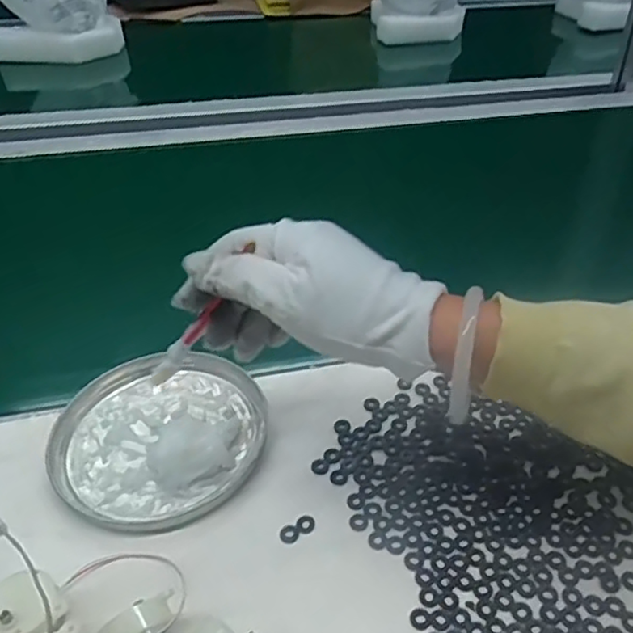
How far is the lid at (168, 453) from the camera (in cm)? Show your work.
Opposite edges: (47, 442), (266, 442)
True size ≈ 13.9 cm
Size in pixels = 266 - 47 = 219 px
Focal length ≈ 620 px
Distance from the camera = focal length * true size / size in pixels = 620 * 13.9 / 219 = 39.4 cm
